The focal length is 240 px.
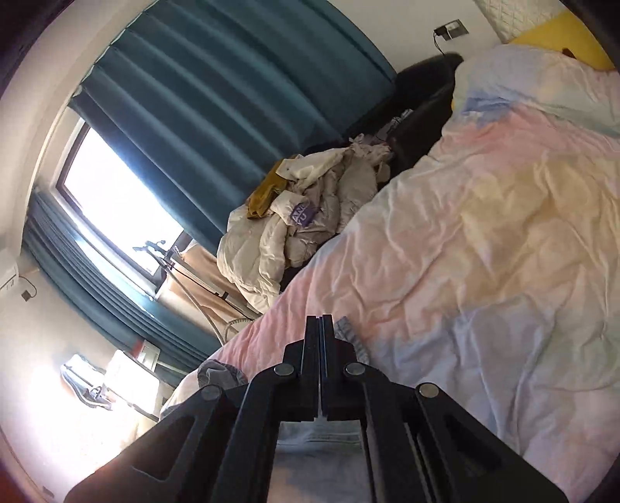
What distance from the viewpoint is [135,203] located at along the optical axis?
4.279 feet

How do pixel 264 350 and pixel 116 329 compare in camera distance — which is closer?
pixel 264 350

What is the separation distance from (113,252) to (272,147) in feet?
4.679

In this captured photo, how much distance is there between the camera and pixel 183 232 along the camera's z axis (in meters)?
1.438

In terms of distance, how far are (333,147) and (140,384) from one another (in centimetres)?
183.6

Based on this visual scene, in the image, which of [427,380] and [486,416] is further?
[427,380]

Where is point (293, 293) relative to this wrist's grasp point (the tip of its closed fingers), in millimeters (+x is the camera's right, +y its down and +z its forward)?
(-51, 38, 402)

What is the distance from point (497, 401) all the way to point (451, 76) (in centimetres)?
134.8

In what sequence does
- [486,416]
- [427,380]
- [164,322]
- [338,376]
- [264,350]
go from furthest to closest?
1. [164,322]
2. [264,350]
3. [427,380]
4. [486,416]
5. [338,376]

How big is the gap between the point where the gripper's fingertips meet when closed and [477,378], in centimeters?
21.9

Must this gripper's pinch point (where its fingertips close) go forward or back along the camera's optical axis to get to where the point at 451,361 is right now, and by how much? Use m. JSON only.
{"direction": "forward", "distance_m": 0.108}

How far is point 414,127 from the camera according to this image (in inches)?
28.04

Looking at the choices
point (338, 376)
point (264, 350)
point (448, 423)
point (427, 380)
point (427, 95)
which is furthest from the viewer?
point (427, 95)

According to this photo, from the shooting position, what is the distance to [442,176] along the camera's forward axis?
16.54 inches

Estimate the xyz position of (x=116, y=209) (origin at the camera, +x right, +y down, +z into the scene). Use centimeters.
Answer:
(-147.0, -38.0, 127.1)

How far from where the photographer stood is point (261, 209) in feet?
3.282

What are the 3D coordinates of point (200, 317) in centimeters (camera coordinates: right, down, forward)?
(-85.4, 42.3, 159.8)

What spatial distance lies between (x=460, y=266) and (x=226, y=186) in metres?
1.301

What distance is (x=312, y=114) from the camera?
3.982 feet

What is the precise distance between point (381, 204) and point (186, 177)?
3.866 ft

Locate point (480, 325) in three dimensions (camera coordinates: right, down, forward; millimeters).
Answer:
(204, 81, 235)

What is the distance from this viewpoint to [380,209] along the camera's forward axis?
19.80 inches

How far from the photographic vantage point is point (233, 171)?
4.143 feet

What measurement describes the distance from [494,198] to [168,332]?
196.3 centimetres

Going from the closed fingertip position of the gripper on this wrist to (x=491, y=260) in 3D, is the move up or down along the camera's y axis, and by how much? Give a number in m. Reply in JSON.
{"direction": "up", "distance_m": 0.037}

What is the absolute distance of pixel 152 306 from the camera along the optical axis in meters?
1.430

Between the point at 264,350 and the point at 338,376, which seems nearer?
the point at 338,376
